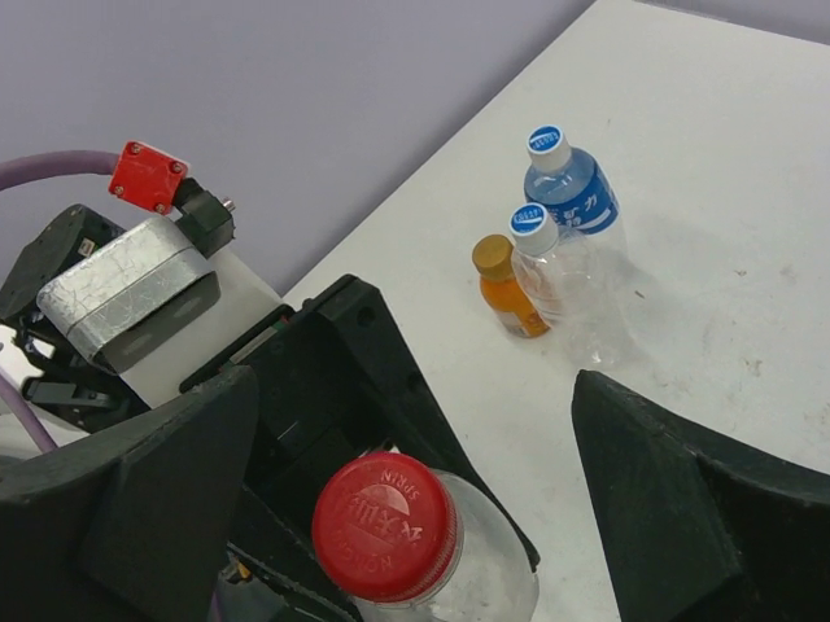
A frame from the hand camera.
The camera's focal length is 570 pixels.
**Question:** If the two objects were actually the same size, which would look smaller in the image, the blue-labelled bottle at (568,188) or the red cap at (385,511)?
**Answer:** The blue-labelled bottle

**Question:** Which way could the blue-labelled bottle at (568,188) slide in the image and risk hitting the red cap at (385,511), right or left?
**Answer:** Left

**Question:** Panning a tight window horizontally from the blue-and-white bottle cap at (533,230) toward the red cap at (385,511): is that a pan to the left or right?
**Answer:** Left

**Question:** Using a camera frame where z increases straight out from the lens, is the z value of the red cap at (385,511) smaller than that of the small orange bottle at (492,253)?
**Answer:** Yes

